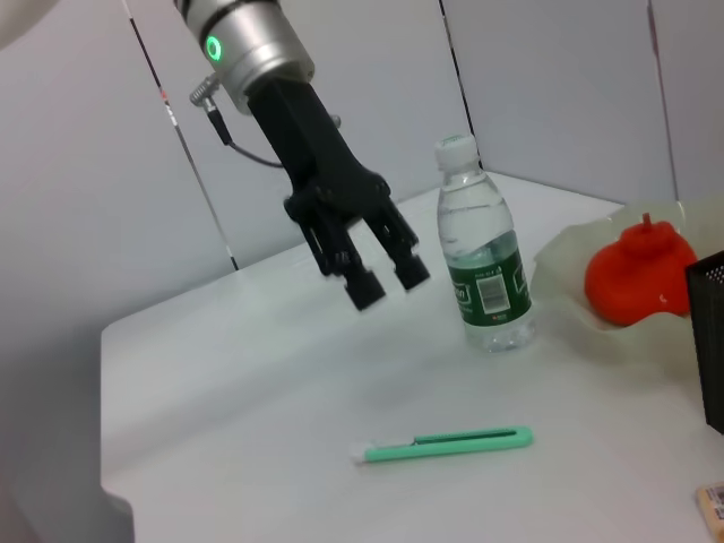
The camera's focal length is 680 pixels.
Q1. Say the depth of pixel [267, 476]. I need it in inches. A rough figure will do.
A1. Looks like 20 inches.

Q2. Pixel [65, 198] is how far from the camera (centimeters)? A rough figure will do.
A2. About 88 centimeters.

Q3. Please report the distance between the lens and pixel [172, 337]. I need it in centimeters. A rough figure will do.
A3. Roughly 82 centimeters.

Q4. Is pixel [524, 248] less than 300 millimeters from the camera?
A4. No.

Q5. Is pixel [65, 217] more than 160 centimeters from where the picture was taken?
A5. No.

